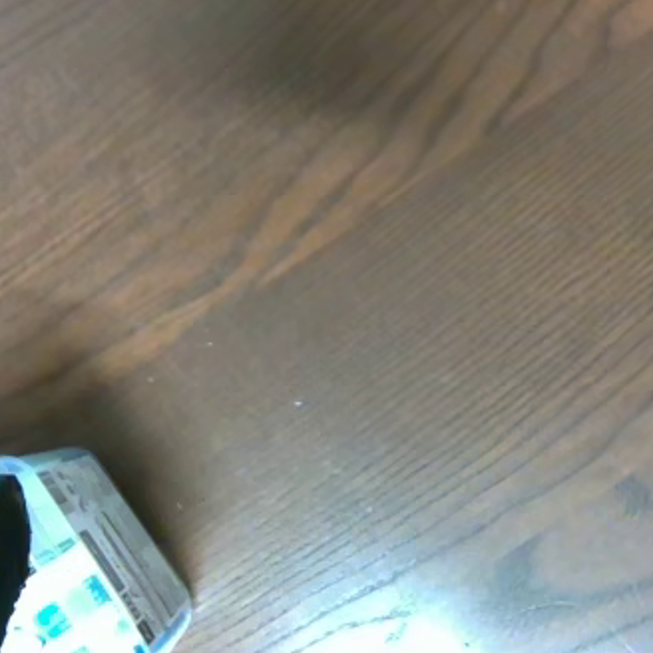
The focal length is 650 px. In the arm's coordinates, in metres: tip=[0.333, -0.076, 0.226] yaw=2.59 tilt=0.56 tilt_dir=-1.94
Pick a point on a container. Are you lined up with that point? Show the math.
Container: pixel (102, 606)
Going straight down, the gripper lands at: (400, 420)
Error right in the picture ≈ -0.125 m
Error up in the picture ≈ -0.077 m
Picture right, in the arm's axes = (cos(yaw), sin(yaw)) = (cos(2.59), sin(2.59)) = (-0.852, 0.524)
Picture up, in the arm's axes = (-sin(yaw), cos(yaw)) = (-0.524, -0.852)
Move = error right · picture right + error up · picture up = -0.125 · (-0.852, 0.524) + (-0.077) · (-0.524, -0.852) = (0.147, 0.000) m
Target = tip + move = (0.333, -0.076) + (0.147, 0.000) = (0.480, -0.076) m
Length of the move = √(0.147² + 0.000²) = 0.147 m
Lined up (within 0.02 m)? 0.147 ≥ 0.02, so no
